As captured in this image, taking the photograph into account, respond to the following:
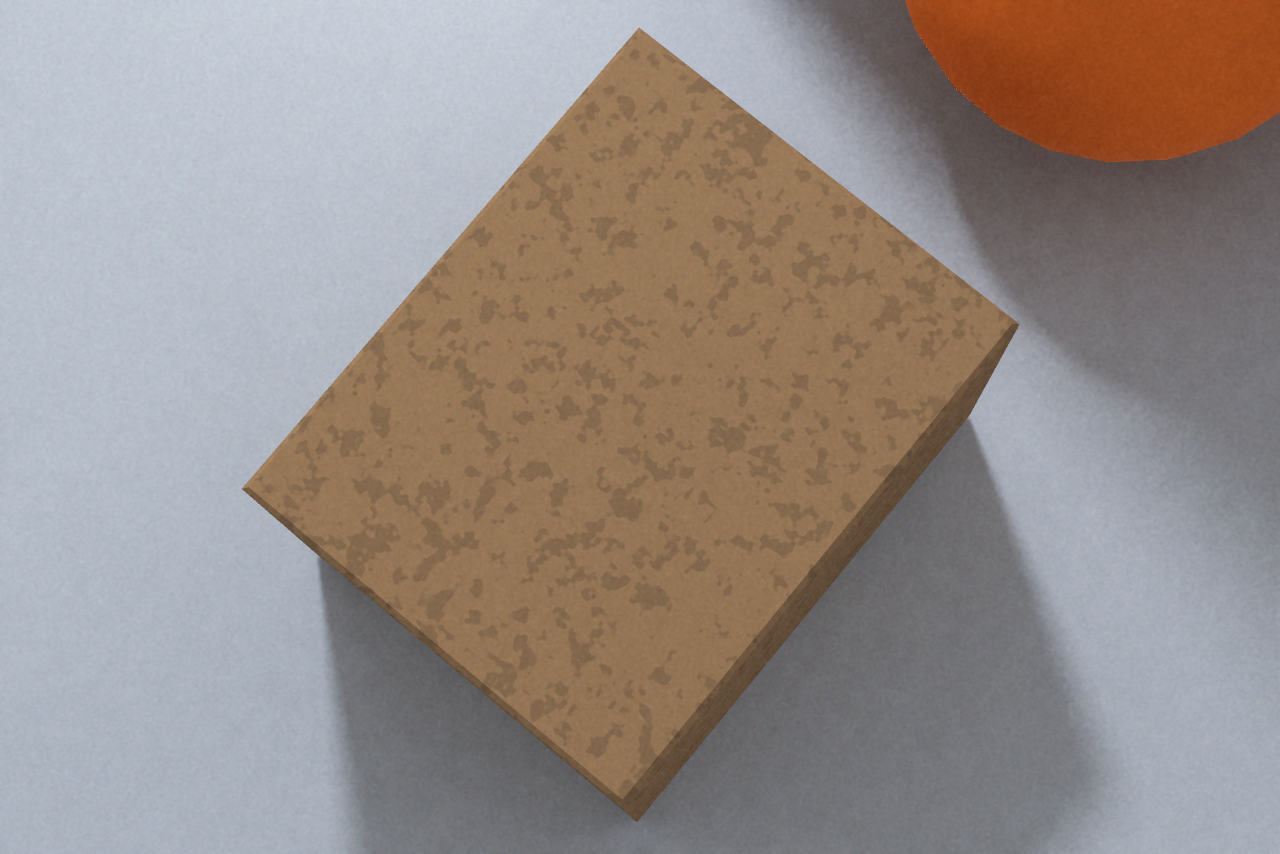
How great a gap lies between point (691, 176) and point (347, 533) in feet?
0.23

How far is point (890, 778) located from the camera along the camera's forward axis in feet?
1.30

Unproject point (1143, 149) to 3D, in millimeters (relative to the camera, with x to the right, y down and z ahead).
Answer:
(77, -42, 379)

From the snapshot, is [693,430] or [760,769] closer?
[693,430]

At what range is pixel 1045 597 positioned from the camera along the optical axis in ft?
1.32

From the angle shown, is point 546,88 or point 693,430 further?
point 546,88

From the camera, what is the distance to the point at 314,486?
1.113 ft

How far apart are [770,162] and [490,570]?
2.72 inches

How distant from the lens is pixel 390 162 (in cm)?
41.8

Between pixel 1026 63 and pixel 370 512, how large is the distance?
118 millimetres

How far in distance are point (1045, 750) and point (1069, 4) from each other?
120 mm

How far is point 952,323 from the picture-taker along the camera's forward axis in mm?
341

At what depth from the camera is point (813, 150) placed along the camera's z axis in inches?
16.41

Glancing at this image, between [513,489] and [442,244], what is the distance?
0.09 meters

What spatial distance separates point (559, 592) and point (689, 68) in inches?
3.01

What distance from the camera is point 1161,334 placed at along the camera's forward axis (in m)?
0.41

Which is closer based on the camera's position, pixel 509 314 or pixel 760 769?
pixel 509 314

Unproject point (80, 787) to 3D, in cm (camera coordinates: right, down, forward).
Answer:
(-9.0, 5.8, 40.0)

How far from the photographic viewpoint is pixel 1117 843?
0.39 metres

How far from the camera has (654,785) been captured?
0.36m

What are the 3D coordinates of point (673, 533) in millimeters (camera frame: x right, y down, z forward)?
(5, 14, 337)
